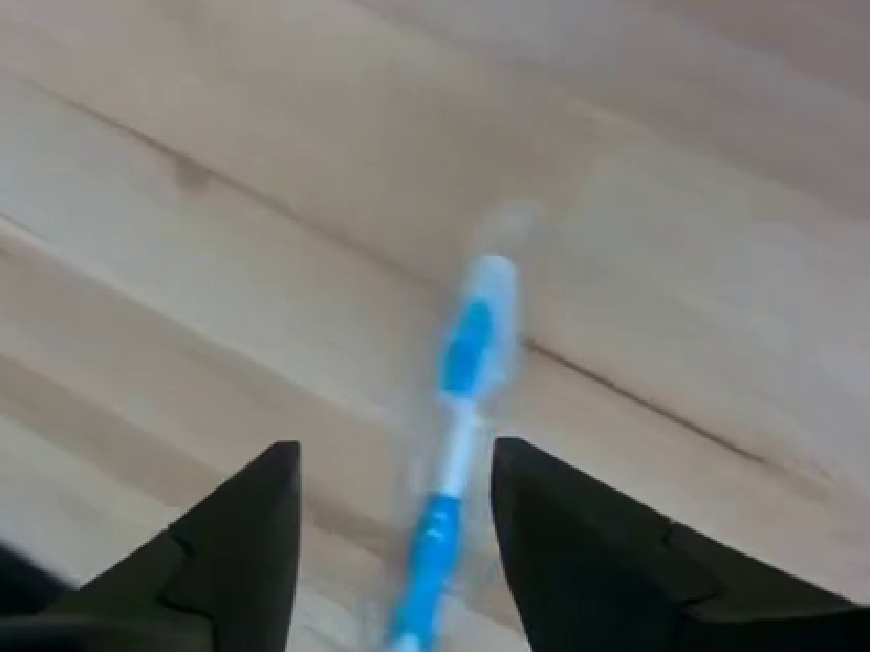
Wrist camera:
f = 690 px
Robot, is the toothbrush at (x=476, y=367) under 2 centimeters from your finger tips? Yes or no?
No

